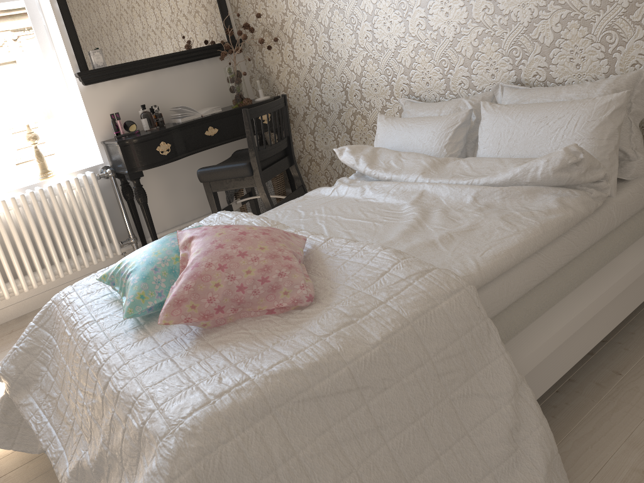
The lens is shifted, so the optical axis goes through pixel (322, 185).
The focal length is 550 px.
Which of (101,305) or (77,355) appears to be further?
(101,305)

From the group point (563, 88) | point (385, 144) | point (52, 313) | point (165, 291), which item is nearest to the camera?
point (165, 291)

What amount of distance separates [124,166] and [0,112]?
72 centimetres

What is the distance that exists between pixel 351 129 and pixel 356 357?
2.23 m

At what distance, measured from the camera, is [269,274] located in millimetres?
1280

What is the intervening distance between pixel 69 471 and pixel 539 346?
44.8 inches

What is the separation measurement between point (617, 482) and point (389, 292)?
0.66 metres

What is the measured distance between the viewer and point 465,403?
112cm

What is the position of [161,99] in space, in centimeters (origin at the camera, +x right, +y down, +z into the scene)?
(-103, -55, 357)

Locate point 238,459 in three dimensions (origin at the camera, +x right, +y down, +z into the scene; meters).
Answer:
(-0.14, 0.45, 0.92)

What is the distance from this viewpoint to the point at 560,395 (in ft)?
5.03

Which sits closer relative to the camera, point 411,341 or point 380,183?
point 411,341

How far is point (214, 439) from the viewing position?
925mm

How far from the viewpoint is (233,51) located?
3.51 meters

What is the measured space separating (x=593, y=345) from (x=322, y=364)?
0.90m

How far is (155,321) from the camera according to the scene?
54.9 inches

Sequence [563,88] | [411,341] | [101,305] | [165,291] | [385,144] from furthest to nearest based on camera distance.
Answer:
[385,144]
[563,88]
[101,305]
[165,291]
[411,341]

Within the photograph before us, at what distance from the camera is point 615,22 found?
1.87m

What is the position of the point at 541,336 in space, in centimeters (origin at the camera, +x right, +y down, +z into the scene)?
(53, 36, 134)

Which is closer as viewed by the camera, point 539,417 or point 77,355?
point 539,417

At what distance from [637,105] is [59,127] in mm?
3141

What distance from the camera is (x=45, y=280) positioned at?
3.09 metres

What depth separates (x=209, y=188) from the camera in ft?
9.90
